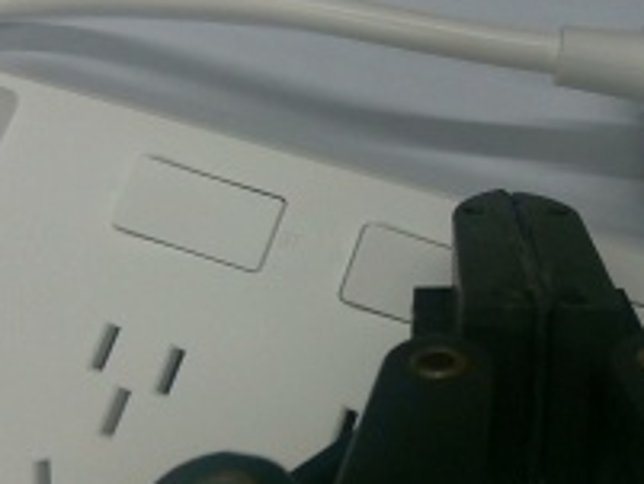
| estimated depth of the strip seen at (91, 309) | 12.8 cm |
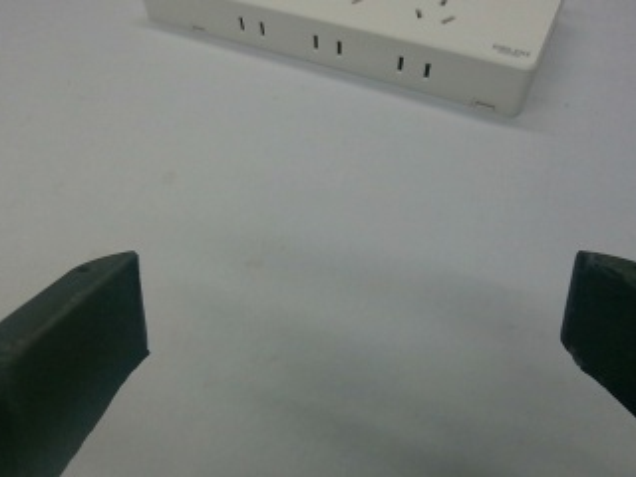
| estimated depth of the power strip seen at (358, 38) | 20.3 cm |
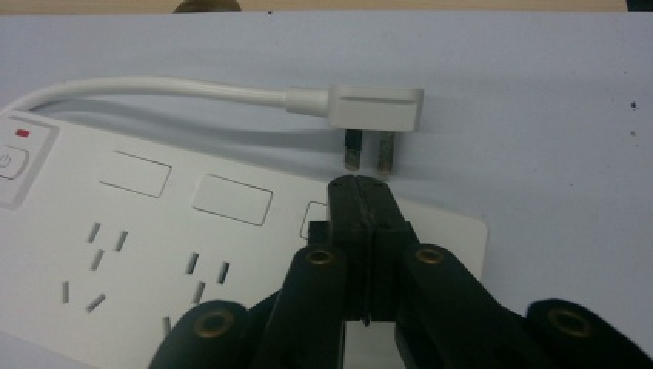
| estimated depth of the flat plug seen at (378, 108) | 11.9 cm |
